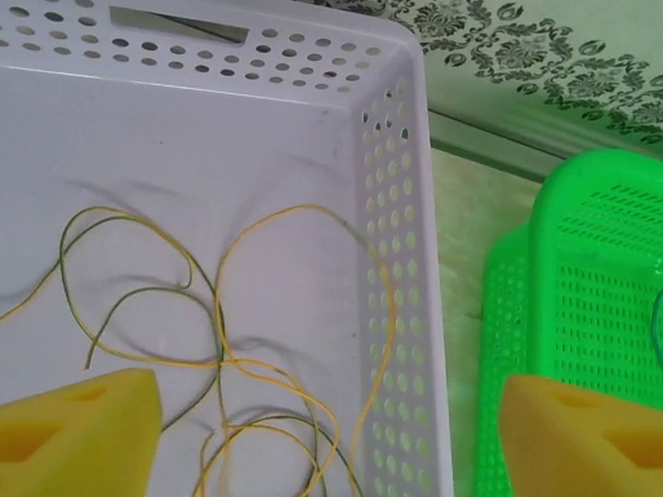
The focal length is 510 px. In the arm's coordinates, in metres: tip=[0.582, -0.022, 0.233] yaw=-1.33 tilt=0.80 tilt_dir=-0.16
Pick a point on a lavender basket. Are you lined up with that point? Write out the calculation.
Lavender basket: at (181, 131)
Spot straight below the gripper: (188, 366)
Gap right in the picture ≈ -0.016 m
Gap up in the picture ≈ 0.136 m
Picture right, in the arm's axes = (cos(yaw), sin(yaw)) = (cos(-1.33), sin(-1.33)) = (0.238, -0.971)
Picture up, in the arm's axes = (-sin(yaw), cos(yaw)) = (0.971, 0.238)
Move = gap right · picture right + gap up · picture up = -0.016 · (0.238, -0.971) + 0.136 · (0.971, 0.238) = (0.128, 0.048) m
New position = tip + move = (0.582, -0.022) + (0.128, 0.048) = (0.710, 0.026) m
Length of the move = √(0.128² + 0.048²) = 0.137 m
Lined up (within 0.02 m)? 0.137 ≥ 0.02, so no
